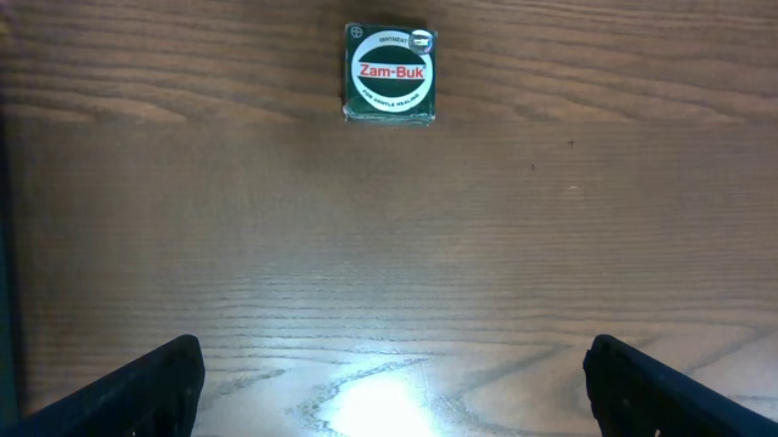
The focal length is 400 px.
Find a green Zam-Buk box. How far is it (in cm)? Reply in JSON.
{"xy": [390, 52], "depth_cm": 27.0}
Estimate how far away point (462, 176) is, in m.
0.303
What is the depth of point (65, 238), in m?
0.270
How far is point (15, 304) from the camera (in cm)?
26.7
